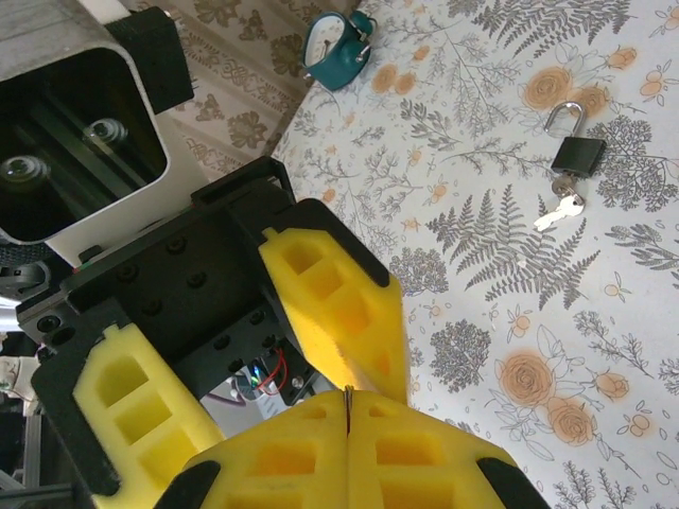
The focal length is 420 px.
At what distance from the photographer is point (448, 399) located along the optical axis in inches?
14.12

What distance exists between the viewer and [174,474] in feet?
0.308

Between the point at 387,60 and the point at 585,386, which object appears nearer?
the point at 585,386

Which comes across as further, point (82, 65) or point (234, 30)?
point (234, 30)

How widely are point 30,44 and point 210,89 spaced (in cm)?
62.5

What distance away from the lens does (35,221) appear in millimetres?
98

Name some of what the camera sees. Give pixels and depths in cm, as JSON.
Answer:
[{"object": "silver key", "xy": [557, 212], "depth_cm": 33.4}, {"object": "black padlock", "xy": [578, 154], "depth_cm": 32.2}]

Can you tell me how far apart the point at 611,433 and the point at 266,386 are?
36.9cm

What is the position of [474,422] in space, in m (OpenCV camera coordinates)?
(0.108, 0.138, 0.338)

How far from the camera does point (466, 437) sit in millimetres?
69

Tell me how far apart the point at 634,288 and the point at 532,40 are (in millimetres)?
252

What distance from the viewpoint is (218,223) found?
0.441 feet

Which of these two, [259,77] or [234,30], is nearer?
[234,30]

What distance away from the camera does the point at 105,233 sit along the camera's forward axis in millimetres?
134

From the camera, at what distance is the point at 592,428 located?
281 millimetres

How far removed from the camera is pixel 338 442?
6.8cm

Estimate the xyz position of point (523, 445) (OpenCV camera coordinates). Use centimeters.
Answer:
(13.6, 14.4, 30.8)

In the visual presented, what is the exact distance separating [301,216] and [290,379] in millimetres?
397
